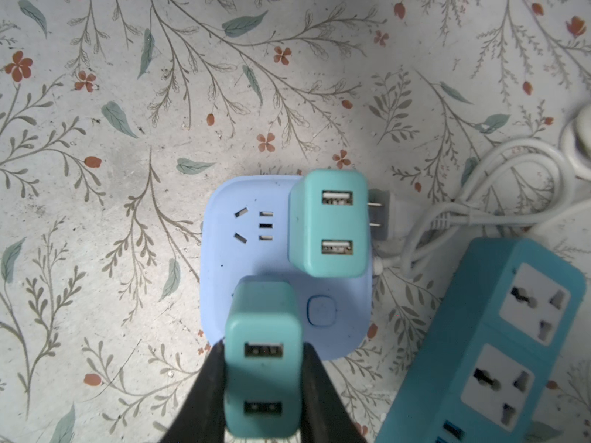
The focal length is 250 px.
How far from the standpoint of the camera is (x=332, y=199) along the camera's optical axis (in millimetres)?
100

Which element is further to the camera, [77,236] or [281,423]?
[77,236]

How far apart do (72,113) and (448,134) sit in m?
0.269

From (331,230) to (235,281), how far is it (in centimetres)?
6.6

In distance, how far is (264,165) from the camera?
17.2 centimetres

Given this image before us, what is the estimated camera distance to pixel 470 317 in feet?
0.534

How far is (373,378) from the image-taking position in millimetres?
176

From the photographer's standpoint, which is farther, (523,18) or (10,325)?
(523,18)

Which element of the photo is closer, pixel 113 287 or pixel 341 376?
pixel 113 287

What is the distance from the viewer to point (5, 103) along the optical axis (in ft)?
0.475

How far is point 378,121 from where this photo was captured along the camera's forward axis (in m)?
0.188

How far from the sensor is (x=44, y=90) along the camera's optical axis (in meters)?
0.150

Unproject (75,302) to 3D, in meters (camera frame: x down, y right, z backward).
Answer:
(0.050, -0.144, -0.146)

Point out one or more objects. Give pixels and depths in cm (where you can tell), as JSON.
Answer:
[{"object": "teal plug", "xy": [263, 360], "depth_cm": 8.1}, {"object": "white cord", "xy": [498, 161]}, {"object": "pale blue socket cube", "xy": [256, 246], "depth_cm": 13.8}, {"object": "teal power strip", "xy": [490, 346], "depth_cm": 15.7}]

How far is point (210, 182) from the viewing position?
0.543 ft

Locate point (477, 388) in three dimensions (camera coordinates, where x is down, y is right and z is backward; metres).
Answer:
(0.087, 0.100, -0.155)

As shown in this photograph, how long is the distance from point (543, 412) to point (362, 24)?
28.4 cm

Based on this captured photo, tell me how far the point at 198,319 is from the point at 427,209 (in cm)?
17.0
